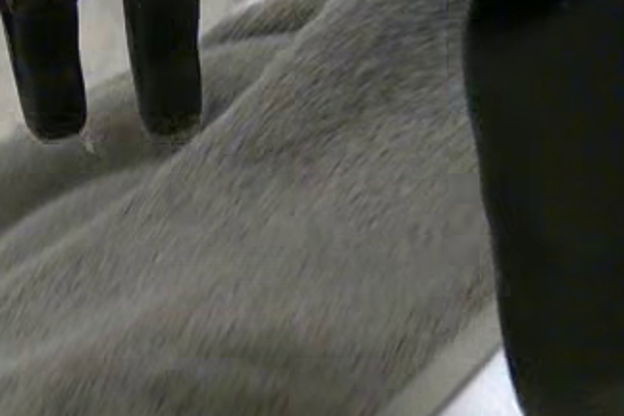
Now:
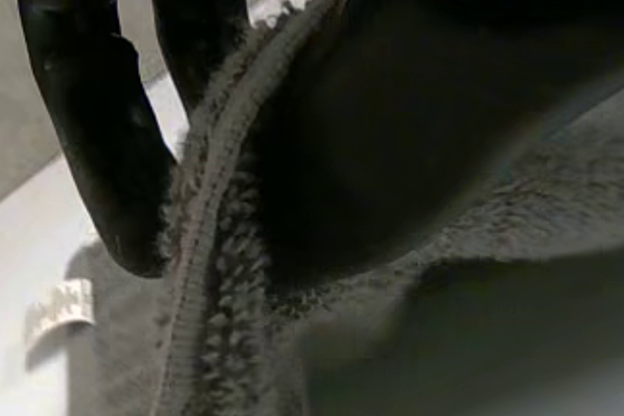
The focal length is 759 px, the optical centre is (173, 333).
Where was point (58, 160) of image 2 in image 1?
out of view
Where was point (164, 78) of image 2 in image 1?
out of view
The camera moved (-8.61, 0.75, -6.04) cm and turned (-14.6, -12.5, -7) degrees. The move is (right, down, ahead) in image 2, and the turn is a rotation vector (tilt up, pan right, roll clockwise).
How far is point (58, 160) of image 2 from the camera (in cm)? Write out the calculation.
In image 1: out of view, so can't triangulate
Depth by eye: about 68.7 cm
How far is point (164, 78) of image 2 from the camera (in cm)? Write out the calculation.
In image 1: out of view, so can't triangulate
Depth by eye: about 71.4 cm
